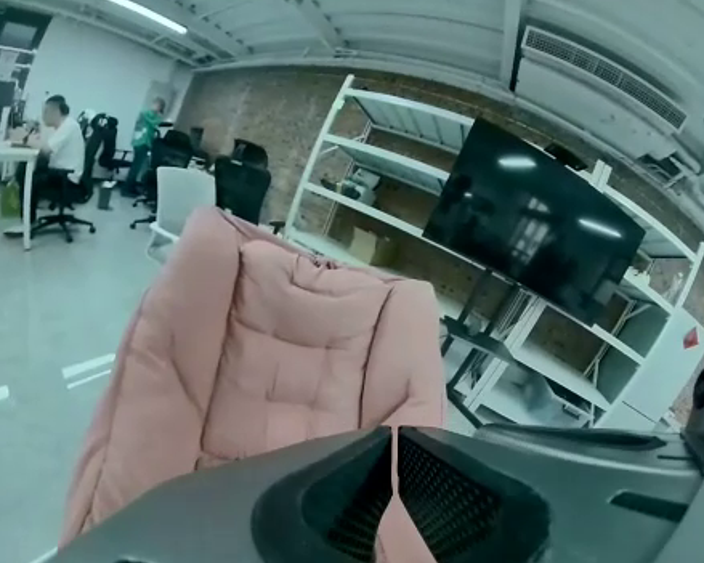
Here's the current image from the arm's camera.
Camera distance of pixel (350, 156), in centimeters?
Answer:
Maybe 223.3cm.
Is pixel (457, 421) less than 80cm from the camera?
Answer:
no
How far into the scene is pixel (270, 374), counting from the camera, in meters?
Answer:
Looks like 0.516m.
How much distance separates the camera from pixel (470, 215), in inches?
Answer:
It's 45.7in away.
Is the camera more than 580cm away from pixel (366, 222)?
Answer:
no
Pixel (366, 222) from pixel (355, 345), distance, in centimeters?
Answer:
~197.4cm
